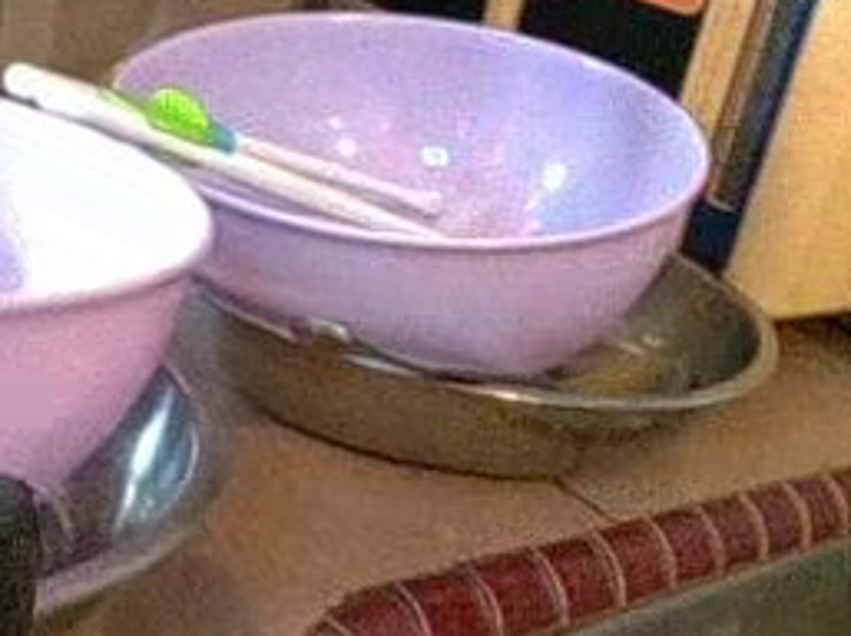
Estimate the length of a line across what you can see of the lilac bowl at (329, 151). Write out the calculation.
Real size ≈ 14.0 cm
Edge pixels: (117, 81), (663, 263)
Apparent size = √((663 - 117)² + (263 - 81)²) = 576 px
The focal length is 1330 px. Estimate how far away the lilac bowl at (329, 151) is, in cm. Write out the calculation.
Distance = focal length · real size / apparent size = 1330 · 14.0 / 576 = 32.3 cm
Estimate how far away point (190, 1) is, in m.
0.434
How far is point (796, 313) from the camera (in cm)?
41.4
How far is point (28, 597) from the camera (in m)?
0.094
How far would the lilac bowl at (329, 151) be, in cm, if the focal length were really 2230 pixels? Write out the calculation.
Distance = focal length · real size / apparent size = 2230 · 14.0 / 576 = 54.2 cm
